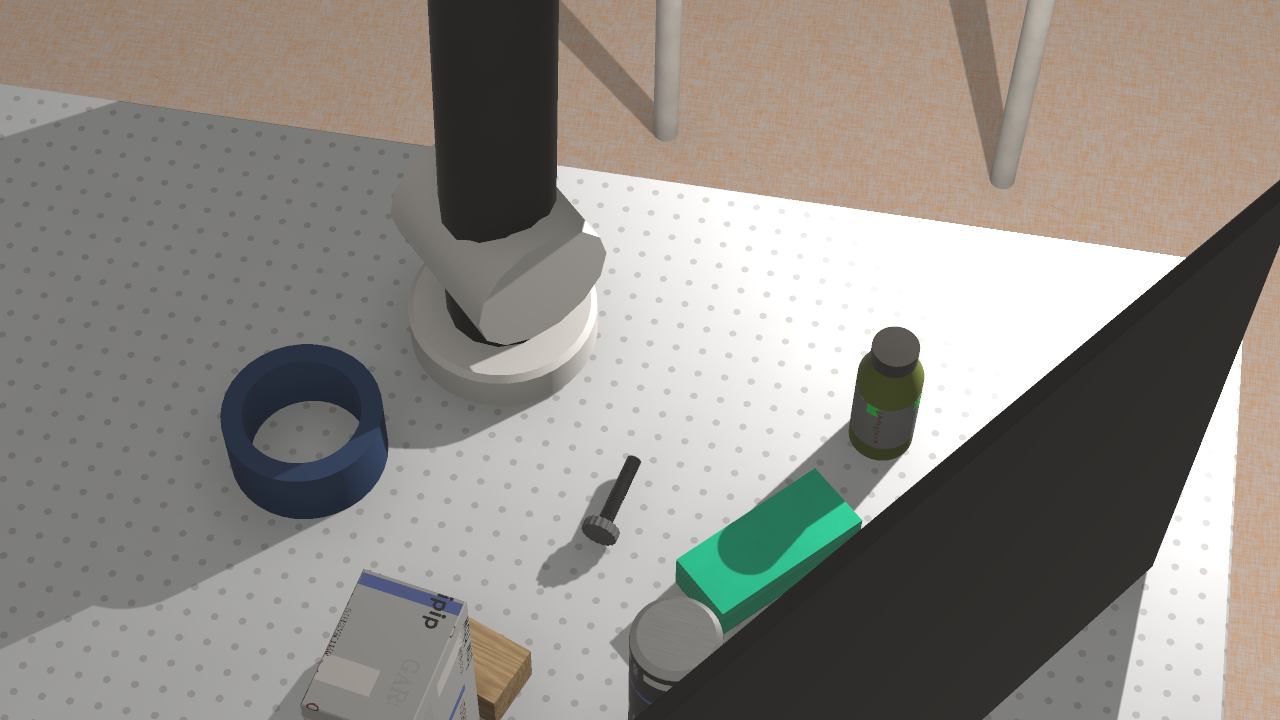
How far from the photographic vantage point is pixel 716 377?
1.612m

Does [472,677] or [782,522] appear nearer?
[472,677]

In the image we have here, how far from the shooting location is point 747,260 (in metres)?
1.664

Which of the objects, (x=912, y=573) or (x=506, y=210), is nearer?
(x=912, y=573)

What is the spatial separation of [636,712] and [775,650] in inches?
17.94

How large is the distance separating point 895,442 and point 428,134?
127.0 cm

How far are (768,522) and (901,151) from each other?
1.265 meters

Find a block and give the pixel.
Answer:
[767, 550]

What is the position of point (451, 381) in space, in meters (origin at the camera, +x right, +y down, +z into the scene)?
(-0.123, 0.014, 1.585)

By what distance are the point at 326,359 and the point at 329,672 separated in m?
0.315

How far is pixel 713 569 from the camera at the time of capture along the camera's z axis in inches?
59.03

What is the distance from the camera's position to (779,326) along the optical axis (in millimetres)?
1634

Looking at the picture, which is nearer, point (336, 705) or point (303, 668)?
point (336, 705)

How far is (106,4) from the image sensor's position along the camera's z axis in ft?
9.270

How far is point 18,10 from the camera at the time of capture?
2.819 metres

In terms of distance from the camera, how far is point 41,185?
1693 millimetres

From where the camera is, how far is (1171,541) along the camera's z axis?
5.077ft

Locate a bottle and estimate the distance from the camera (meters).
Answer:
(887, 395), 1.515 meters

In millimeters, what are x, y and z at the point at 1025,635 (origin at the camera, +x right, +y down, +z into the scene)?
(200, 143, 1259)
